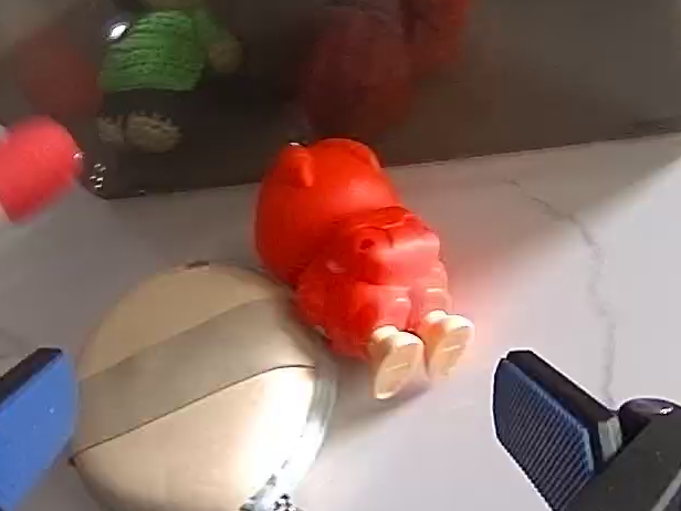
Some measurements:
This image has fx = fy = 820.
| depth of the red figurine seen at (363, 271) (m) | 0.250 |
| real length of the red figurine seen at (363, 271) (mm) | 93 |
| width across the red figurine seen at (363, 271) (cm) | 4.9 |
